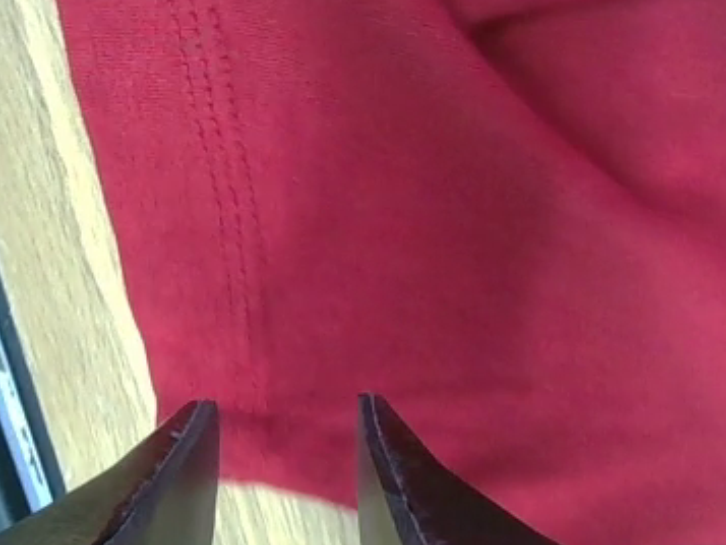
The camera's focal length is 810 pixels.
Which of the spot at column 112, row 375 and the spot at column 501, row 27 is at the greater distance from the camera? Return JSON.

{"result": "spot at column 112, row 375"}

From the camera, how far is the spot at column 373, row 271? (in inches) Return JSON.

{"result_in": 6.0}

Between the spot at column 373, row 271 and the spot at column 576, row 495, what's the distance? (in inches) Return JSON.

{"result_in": 2.5}

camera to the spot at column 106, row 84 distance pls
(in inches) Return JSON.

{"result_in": 5.9}

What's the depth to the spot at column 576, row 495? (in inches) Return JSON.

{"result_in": 6.4}

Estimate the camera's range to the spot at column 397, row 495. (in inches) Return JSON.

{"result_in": 3.8}

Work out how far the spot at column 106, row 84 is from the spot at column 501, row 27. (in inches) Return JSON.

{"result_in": 2.8}

